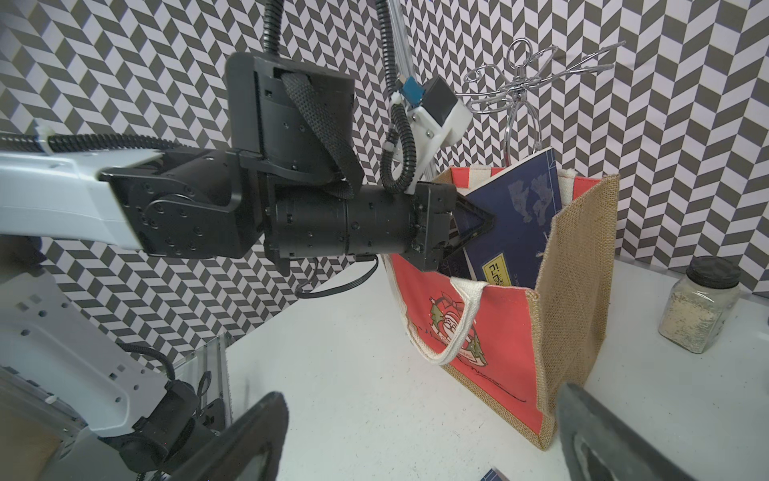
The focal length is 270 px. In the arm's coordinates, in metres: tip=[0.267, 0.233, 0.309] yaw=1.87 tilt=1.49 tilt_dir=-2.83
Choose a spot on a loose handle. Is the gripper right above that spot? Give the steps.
Loose handle: pixel (465, 317)
Spot straight below the gripper: below the image
Error right in the image ≈ 0.036 m
Error up in the image ≈ 0.110 m
Image right, in the arm's axes = (cos(yaw), sin(yaw)) = (cos(1.87), sin(1.87)) = (-0.295, 0.956)
Image up, in the arm's axes = (-sin(yaw), cos(yaw)) = (-0.956, -0.295)
Move = error right × image right + error up × image up = 0.036 × (-0.295, 0.956) + 0.110 × (-0.956, -0.295) = (-0.116, 0.002) m
New position = tip + move = (0.267, 0.233) + (-0.116, 0.002) = (0.151, 0.235) m
Length of the move = √((-0.116)² + 0.002²) = 0.116 m
Lined up (within 0.02 m)? 0.116 ≥ 0.02, so no
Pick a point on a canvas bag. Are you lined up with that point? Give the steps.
Canvas bag: pixel (499, 333)
Spot straight below the gripper: below the image
Error right in the image ≈ 0.066 m
Error up in the image ≈ 0.121 m
Image right, in the arm's axes = (cos(yaw), sin(yaw)) = (cos(1.87), sin(1.87)) = (-0.295, 0.956)
Image up, in the arm's axes = (-sin(yaw), cos(yaw)) = (-0.956, -0.295)
Move = error right × image right + error up × image up = 0.066 × (-0.295, 0.956) + 0.121 × (-0.956, -0.295) = (-0.135, 0.027) m
New position = tip + move = (0.267, 0.233) + (-0.135, 0.027) = (0.132, 0.260) m
Length of the move = √((-0.135)² + 0.027²) = 0.138 m
Lined up (within 0.02 m)? 0.138 ≥ 0.02, so no
